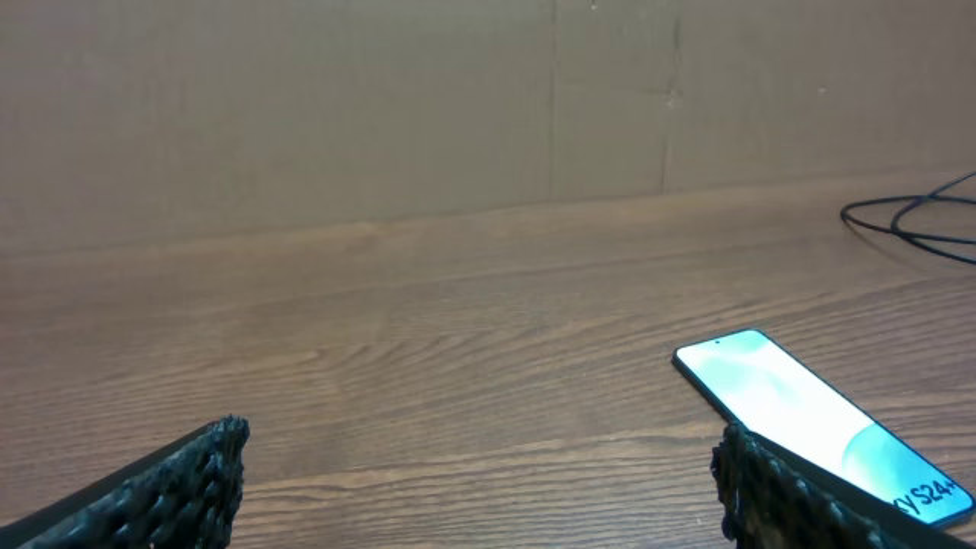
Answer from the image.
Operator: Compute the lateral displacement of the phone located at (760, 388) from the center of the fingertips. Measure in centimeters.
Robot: Right by 18 cm.
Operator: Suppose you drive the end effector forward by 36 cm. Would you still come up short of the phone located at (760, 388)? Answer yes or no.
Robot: No.
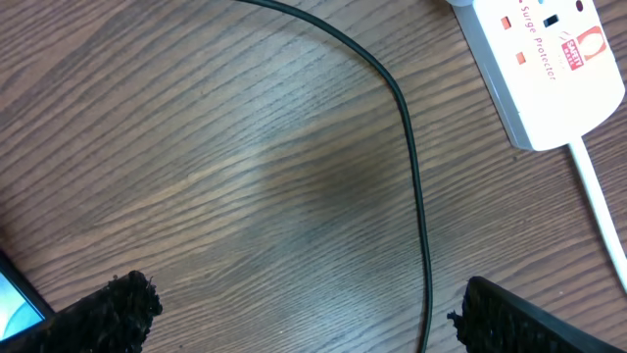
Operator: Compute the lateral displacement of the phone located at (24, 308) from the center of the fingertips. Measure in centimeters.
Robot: Left by 22 cm.
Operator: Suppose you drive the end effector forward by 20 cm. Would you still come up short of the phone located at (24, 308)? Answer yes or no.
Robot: No.
